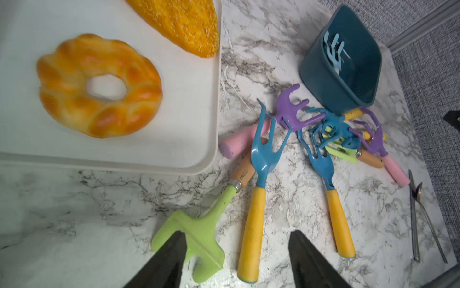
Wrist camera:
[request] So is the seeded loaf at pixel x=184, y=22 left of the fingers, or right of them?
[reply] Left
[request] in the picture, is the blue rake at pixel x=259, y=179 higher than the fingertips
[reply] Yes
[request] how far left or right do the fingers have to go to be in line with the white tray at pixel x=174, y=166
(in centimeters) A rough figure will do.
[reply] 7 cm left
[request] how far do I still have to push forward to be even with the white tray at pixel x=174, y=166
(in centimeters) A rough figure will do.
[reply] 10 cm
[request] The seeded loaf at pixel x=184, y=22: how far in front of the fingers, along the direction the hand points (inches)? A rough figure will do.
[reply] 7 in
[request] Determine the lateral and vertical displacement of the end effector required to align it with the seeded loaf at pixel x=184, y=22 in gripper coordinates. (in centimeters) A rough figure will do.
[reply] 6 cm left, 13 cm up
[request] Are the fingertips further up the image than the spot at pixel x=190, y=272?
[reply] Yes
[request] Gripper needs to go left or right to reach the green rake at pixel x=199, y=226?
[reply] Left
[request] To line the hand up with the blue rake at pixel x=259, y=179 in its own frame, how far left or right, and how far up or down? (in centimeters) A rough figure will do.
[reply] 3 cm right, 4 cm down
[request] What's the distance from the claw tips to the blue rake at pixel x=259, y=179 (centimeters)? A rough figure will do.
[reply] 12 cm
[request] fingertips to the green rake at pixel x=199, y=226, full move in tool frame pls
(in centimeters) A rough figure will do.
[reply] 4 cm left, 5 cm down, 5 cm forward
